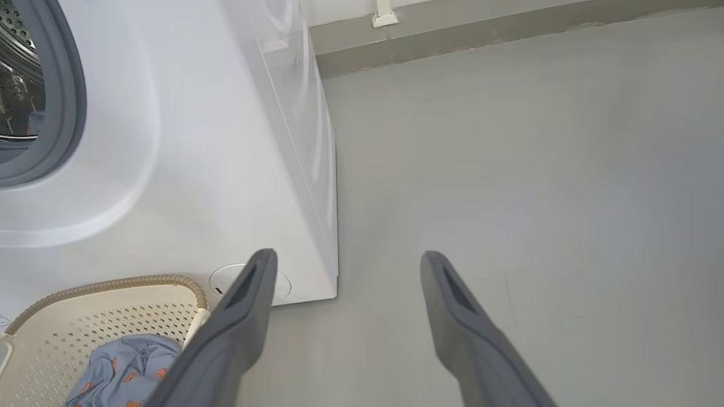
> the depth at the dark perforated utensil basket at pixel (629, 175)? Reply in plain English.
I can't see the dark perforated utensil basket here.
